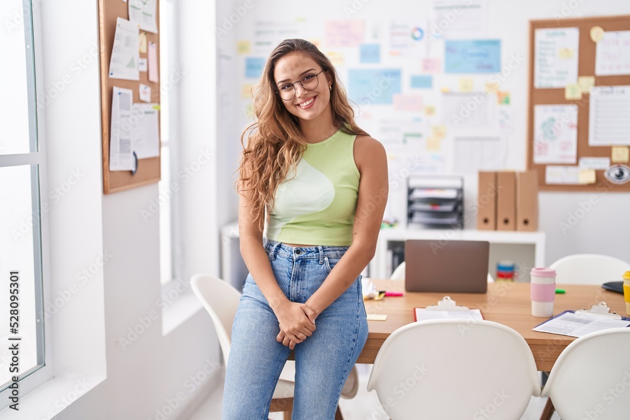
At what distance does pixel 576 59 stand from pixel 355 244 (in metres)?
2.32

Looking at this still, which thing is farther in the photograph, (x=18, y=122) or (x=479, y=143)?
(x=479, y=143)

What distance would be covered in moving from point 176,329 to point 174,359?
14 cm

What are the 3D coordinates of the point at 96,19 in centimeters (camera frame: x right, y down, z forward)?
(-72, -62, 213)

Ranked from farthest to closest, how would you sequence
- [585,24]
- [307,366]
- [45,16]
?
[585,24] → [45,16] → [307,366]

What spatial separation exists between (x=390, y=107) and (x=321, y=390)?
93.5 inches

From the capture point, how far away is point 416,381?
181cm

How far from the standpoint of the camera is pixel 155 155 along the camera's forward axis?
267 centimetres

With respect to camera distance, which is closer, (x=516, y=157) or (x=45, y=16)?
(x=45, y=16)

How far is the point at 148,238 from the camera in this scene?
2607 millimetres

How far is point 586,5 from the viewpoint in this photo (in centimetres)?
354

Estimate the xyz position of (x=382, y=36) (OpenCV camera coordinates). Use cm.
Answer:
(39, -101, 378)

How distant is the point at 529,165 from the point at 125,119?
233 cm

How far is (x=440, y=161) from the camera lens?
12.5 ft

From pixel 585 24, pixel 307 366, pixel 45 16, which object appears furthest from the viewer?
pixel 585 24

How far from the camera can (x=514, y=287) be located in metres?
2.47

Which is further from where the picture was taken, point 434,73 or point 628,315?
point 434,73

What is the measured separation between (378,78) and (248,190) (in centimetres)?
205

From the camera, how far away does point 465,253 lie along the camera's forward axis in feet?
7.59

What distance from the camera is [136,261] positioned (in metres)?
2.50

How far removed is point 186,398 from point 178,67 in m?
1.71

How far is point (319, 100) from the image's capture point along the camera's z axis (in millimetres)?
1938

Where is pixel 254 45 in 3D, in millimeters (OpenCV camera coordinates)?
(-368, -999, 3930)
